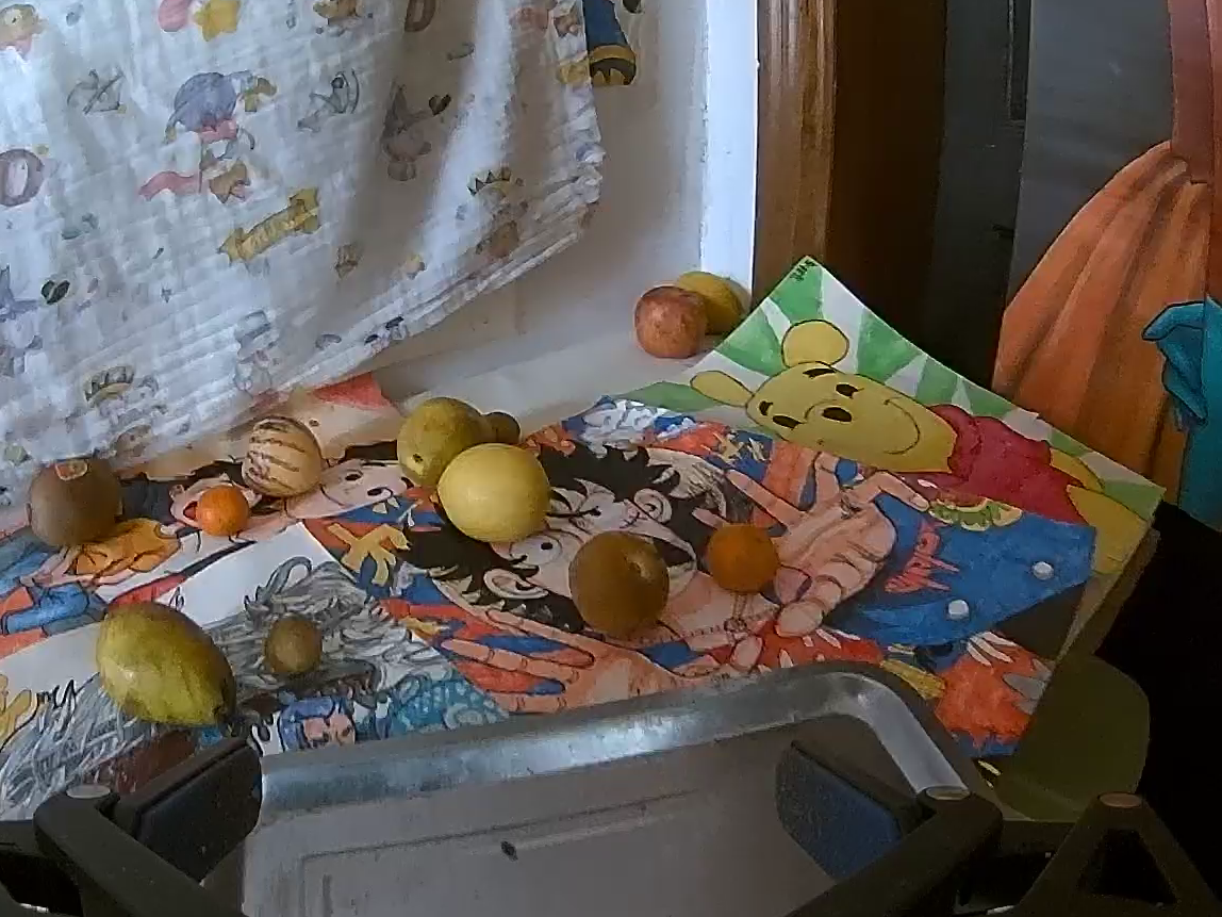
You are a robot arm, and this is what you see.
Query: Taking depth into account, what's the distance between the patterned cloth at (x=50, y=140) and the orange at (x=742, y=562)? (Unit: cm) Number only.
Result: 45.4
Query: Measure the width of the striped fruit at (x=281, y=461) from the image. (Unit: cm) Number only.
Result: 5.1
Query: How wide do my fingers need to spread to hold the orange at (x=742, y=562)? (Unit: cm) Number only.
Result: 3.8
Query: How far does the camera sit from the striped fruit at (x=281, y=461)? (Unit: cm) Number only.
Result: 48.0
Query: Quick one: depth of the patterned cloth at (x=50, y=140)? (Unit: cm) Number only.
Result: 35.4
